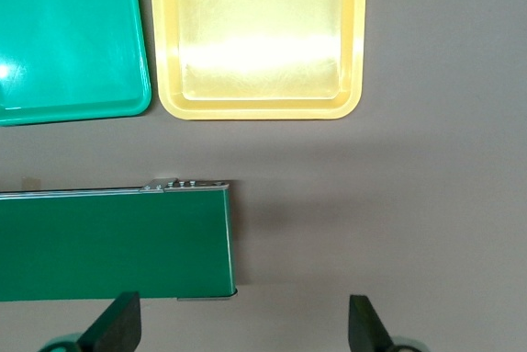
Question: In this image, how far are the gripper's fingertips from the yellow tray at (255, 34)?
Answer: 39.3cm

